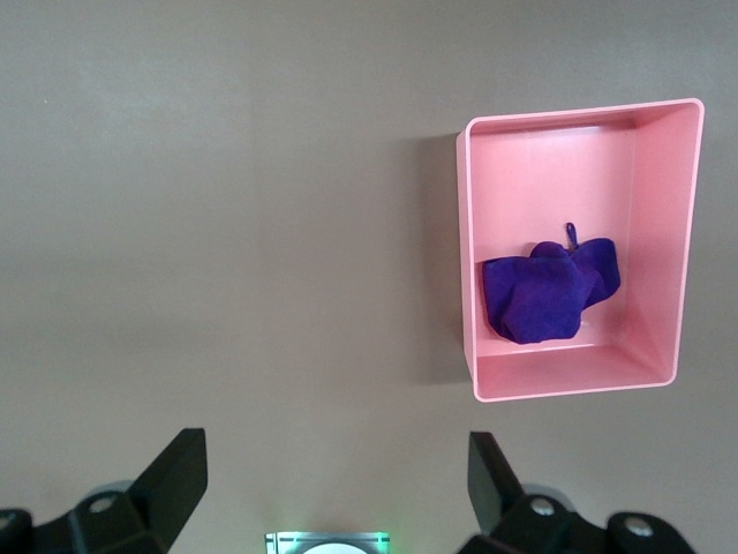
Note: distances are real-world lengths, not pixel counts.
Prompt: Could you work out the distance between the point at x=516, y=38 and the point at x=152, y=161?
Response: Approx. 18.0 inches

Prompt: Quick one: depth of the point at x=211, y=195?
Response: Approx. 21.9 inches

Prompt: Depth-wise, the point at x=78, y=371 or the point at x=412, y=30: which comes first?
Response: The point at x=412, y=30

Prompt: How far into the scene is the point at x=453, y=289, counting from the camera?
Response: Approx. 23.3 inches

